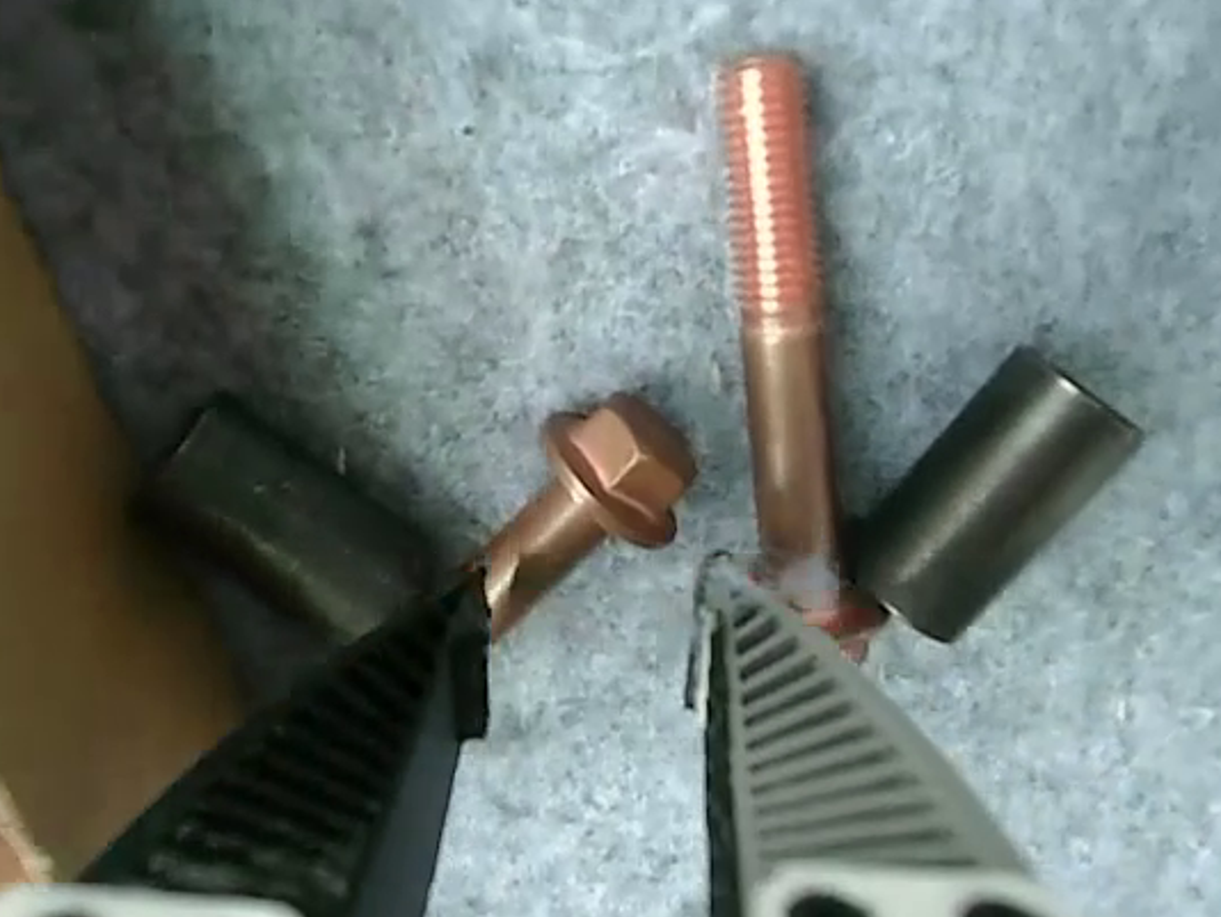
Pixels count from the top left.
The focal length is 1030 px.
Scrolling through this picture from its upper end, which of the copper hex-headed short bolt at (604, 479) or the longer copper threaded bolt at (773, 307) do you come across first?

the longer copper threaded bolt

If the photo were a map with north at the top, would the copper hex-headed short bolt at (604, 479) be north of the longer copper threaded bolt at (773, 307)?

no

